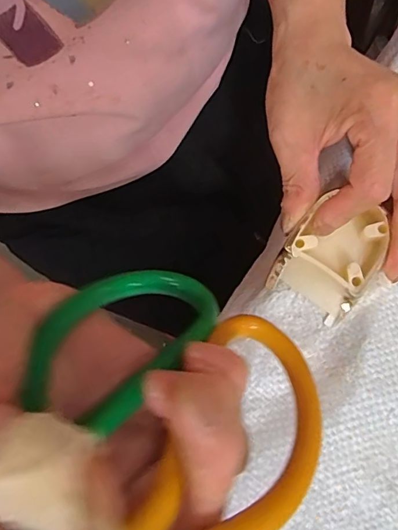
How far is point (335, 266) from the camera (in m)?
0.21
